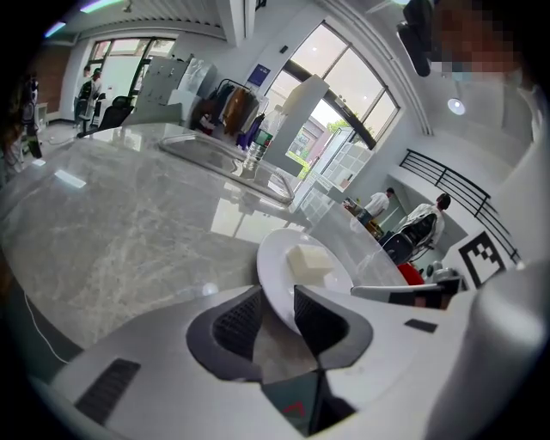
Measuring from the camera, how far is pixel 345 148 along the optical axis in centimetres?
292.4

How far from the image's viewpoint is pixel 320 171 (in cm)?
364.4

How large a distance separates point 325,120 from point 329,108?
363 mm

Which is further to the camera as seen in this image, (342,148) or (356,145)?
(342,148)

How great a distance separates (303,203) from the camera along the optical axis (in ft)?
1.278

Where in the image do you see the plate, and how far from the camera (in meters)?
(276, 257), 0.128 meters

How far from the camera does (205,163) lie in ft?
0.776

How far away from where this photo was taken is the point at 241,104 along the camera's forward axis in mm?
1890

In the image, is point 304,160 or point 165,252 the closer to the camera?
point 165,252

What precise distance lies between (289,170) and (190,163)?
1798 mm

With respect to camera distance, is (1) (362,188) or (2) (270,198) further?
(1) (362,188)

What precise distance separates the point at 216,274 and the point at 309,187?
0.662m

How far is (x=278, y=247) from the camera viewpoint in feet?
0.441

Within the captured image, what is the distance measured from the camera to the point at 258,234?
0.564ft

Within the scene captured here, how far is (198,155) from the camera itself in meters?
0.258

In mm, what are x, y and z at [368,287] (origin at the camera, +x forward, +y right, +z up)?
(126, 109, -81)

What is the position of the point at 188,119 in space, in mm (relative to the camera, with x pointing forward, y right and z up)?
(1729, -1612, 1835)

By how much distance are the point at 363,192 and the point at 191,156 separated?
5.083 metres
